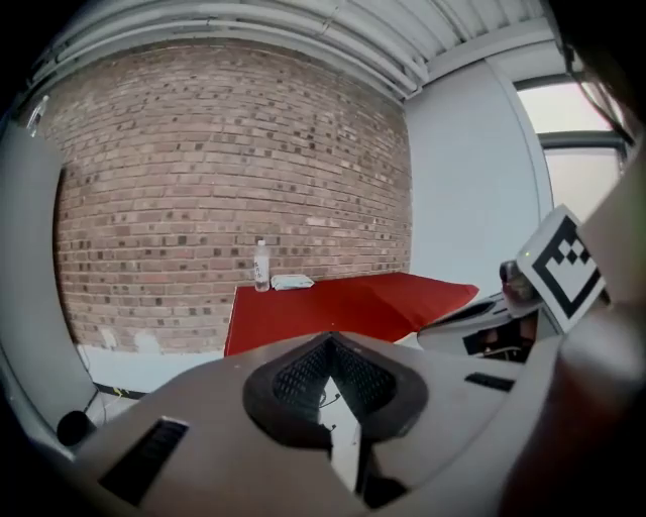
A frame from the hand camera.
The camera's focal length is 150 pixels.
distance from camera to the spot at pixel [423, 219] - 1.223 m
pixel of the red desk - [332, 309]
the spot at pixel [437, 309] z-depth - 0.468 m
